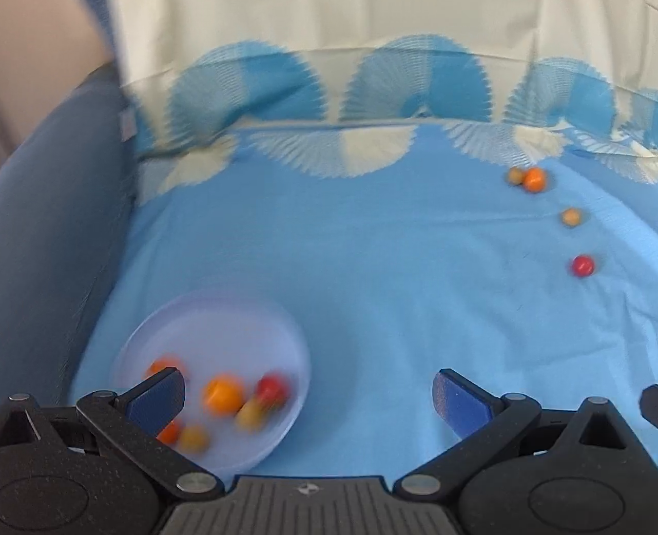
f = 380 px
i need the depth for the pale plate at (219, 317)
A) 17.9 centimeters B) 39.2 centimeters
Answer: B
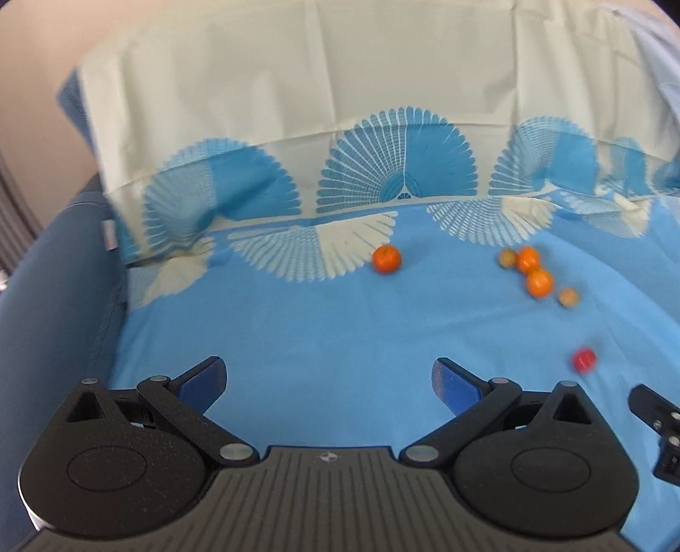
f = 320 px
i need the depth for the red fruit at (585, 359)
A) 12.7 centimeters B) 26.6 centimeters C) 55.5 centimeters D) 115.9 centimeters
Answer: B
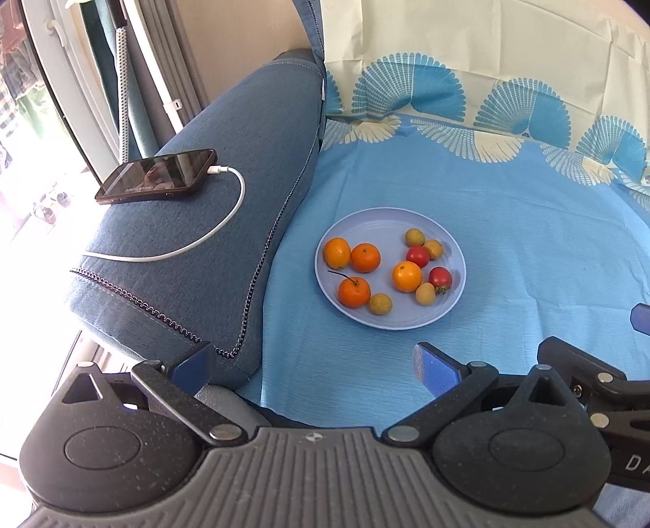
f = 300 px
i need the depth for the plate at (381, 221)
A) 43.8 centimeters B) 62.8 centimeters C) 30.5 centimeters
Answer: A
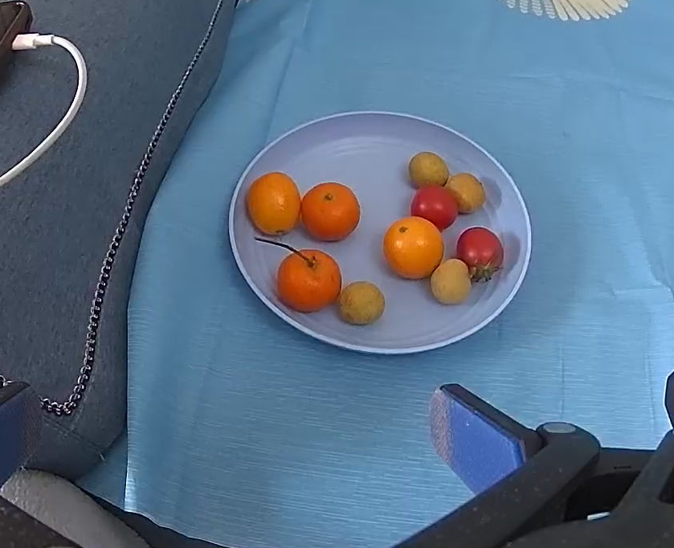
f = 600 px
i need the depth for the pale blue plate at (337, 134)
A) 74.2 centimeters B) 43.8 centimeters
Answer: B
